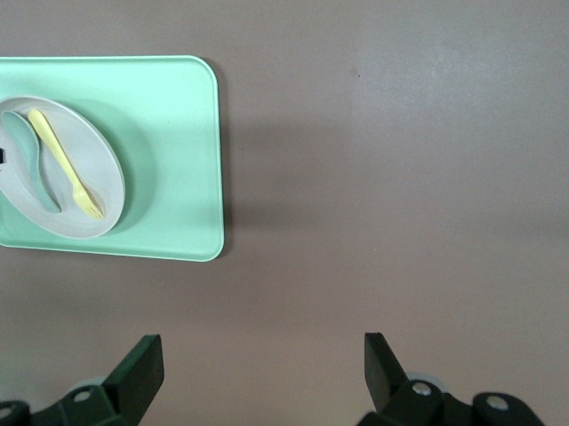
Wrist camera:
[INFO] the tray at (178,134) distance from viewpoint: 43.8 cm
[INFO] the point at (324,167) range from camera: 42.7 cm
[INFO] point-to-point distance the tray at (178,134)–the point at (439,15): 32.8 cm
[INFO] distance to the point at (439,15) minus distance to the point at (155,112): -7.4 cm
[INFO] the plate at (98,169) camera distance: 46.7 cm
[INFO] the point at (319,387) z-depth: 53.2 cm
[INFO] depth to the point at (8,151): 45.8 cm
